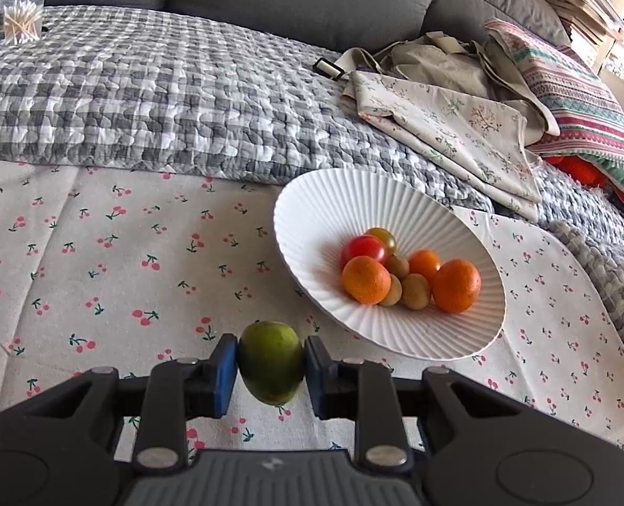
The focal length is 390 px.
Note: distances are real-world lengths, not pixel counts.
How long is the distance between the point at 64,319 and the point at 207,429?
11.9 cm

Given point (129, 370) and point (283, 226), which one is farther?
point (283, 226)

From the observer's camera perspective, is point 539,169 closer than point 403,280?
No

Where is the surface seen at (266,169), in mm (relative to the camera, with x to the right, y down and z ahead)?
(-44, -82, 374)

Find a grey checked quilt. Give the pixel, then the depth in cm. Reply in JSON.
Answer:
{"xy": [120, 90], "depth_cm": 33.2}

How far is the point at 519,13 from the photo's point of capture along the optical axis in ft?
2.723

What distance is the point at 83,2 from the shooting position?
0.584 m

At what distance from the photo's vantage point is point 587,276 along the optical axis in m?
0.424

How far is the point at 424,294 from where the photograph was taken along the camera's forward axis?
301 mm

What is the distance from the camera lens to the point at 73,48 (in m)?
0.364

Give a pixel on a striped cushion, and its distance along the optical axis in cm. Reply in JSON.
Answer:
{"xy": [579, 100], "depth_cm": 59.1}

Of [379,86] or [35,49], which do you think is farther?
[379,86]

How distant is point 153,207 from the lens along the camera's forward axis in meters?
0.317

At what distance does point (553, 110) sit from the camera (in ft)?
1.940

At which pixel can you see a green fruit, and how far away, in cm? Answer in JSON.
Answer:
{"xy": [272, 361], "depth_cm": 13.2}

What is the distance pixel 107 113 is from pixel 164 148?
70 mm

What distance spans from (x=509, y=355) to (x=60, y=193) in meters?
0.436

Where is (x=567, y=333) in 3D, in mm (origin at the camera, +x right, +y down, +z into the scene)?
(293, 90, 364)

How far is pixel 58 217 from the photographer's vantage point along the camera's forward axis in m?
0.271

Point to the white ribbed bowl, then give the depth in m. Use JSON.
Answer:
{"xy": [329, 210], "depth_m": 0.351}

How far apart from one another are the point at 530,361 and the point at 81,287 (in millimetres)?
394
